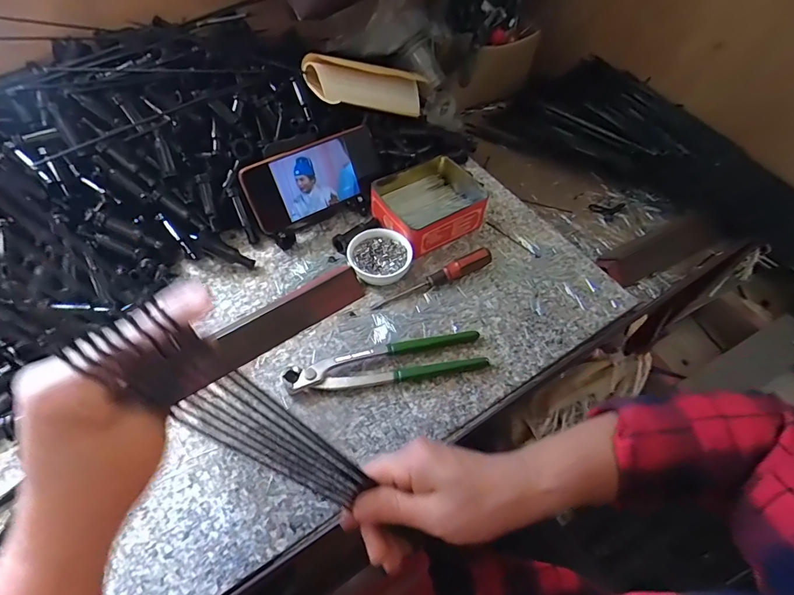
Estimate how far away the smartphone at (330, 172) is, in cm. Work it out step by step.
Edges: (249, 206), (379, 159)
Physical size parallel to the image plane ≈ 16.7 cm
Size in pixels = √((379 - 249)² + (206 - 159)²) = 138 px
Focal length ≈ 420 px
Depth = focal length · physical size / size in pixels = 420 · 16.7 / 138 = 50.8 cm
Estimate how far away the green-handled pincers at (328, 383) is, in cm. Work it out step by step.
Edges: (288, 388), (487, 359)
Physical size parallel to the image plane ≈ 20.0 cm
Size in pixels = √((487 - 288)² + (388 - 359)²) = 201 px
Depth = focal length · physical size / size in pixels = 420 · 20.0 / 201 = 41.8 cm
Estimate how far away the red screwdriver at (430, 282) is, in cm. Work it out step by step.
Edges: (372, 310), (491, 253)
Physical size parallel to the image plane ≈ 14.9 cm
Size in pixels = √((491 - 372)² + (310 - 253)²) = 132 px
Depth = focal length · physical size / size in pixels = 420 · 14.9 / 132 = 47.4 cm
